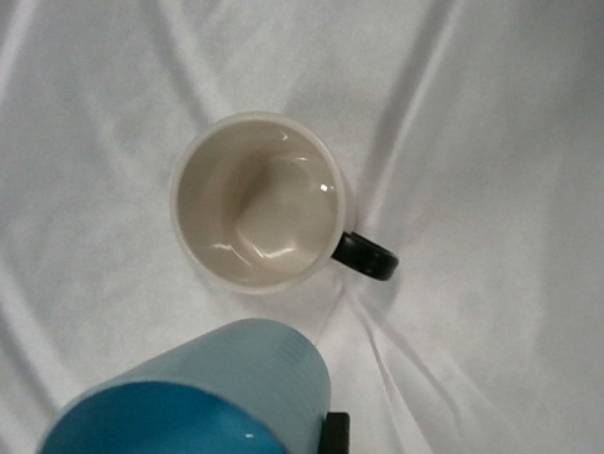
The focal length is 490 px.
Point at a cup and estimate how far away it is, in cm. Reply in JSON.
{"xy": [236, 396], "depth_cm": 11.6}
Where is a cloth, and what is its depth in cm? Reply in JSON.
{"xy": [533, 123], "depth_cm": 31.4}
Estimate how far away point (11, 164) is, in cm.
36.3
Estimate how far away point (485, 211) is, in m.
0.321
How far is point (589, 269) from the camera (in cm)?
31.5
